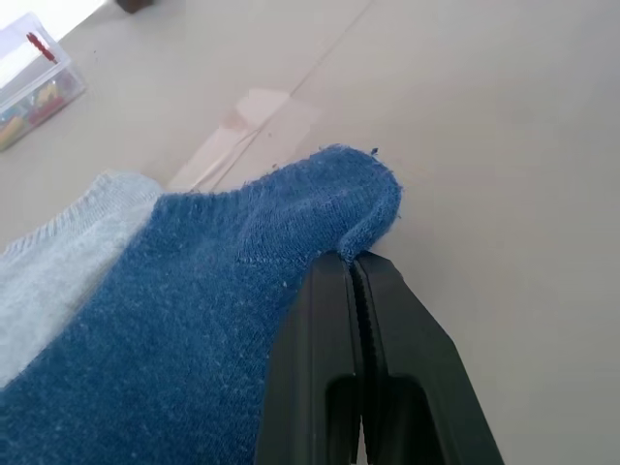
- the surface at (9, 273) observed depth: 17.5 centimeters.
- camera-to-grey sock at (59, 262) distance: 16.4 centimeters.
- the surface at (66, 99) distance to camera: 30.9 centimeters.
- range delta the surface at (38, 344) minus the surface at (137, 356): 2.7 centimeters.
- distance from camera to the blue sock at (195, 320): 10.8 centimeters.
